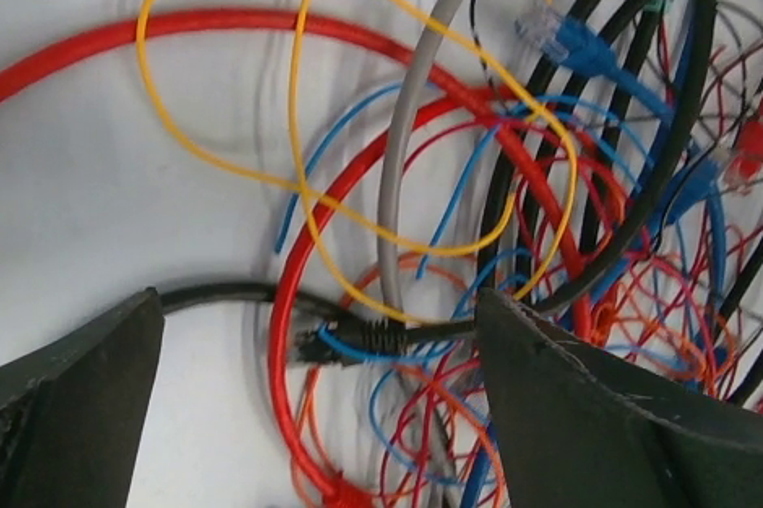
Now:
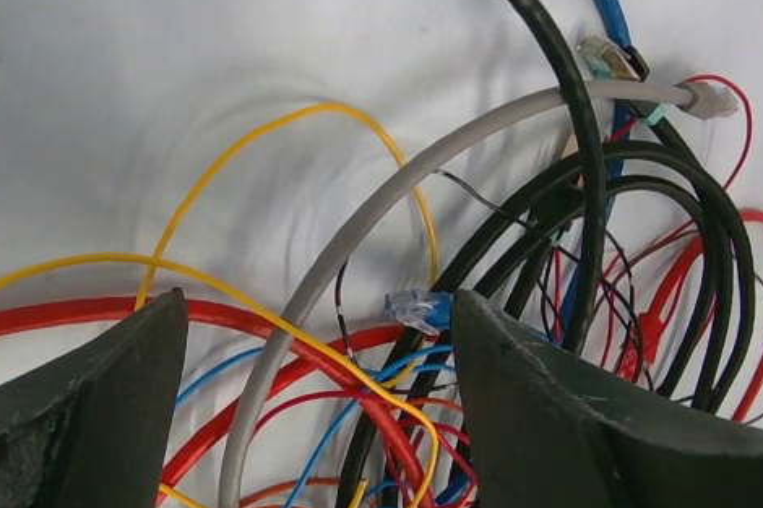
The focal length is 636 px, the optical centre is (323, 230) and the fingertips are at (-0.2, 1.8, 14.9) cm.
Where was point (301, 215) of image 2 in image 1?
out of view
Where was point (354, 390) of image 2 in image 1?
[494, 121]
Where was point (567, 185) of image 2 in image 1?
out of view
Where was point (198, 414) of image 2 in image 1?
[350, 148]
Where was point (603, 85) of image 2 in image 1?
out of view
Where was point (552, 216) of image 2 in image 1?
out of view
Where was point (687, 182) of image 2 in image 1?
out of view
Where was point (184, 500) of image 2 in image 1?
[353, 214]
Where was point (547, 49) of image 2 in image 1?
out of view
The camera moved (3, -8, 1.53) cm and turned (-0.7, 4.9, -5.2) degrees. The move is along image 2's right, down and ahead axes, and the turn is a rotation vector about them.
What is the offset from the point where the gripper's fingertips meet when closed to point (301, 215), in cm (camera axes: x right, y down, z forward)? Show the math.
Match in image 1: out of view, so can't triangulate
Depth by eye ≈ 18.0 cm
Right of the camera = (x - centre x) · depth / focal length = (301 - 323) · 18.0 / 636 = -0.6 cm
Down from the camera = (y - centre y) · depth / focal length = (215 - 230) · 18.0 / 636 = -0.4 cm
Offset = (right, down, depth) - fingertips = (-0.6, -0.4, 18.0) - (-0.2, 1.8, 14.9) = (-0.4, -2.2, 3.1) cm
Would closing now pinch that exact spot? no
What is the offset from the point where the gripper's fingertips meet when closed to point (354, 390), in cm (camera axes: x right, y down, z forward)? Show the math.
Match in image 1: (494, 121)
Lens distortion: small
Corrected for the turn = (494, 121) rotated by (0.7, -4.9, 5.2) degrees = (446, 128)
Disparity in y = 128 - 390 = -262 px
Pixels from centre = 128 - 230 = -102 px
Depth = (focal length · move down - pixels from centre · move ahead) / disparity = (636 · (-8) - (-102) · 1.53) / (-262) = (-5088 - (-156.06)) / (-262) = -4931.94 / (-262) = 18.8 cm
Right of the camera = (x - centre x) · depth / focal length = (354 - 323) · 18.8 / 636 = 0.9 cm
Down from the camera = (y - centre y) · depth / focal length = (390 - 230) · 18.8 / 636 = 4.7 cm
Offset = (right, down, depth) - fingertips = (0.9, 4.7, 18.8) - (-0.2, 1.8, 14.9) = (1.1, 2.9, 3.9) cm
Would closing now pinch that exact spot? no
